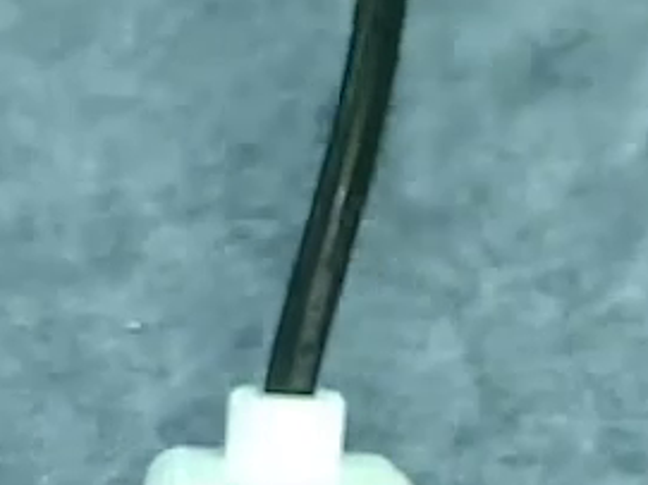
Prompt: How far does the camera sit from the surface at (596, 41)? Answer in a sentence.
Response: The surface at (596, 41) appears at a camera distance of 10.9 centimetres.

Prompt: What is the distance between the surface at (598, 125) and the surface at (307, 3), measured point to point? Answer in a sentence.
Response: The distance from the surface at (598, 125) to the surface at (307, 3) is 3.1 centimetres.

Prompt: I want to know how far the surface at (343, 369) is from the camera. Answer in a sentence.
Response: The distance from the camera to the surface at (343, 369) is 11.5 centimetres.

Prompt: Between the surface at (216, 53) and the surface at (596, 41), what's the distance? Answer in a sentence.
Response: The 3D distance between the surface at (216, 53) and the surface at (596, 41) comes to 3.7 centimetres.

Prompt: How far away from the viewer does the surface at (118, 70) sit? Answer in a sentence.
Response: The surface at (118, 70) has a depth from the camera of 10.4 centimetres.

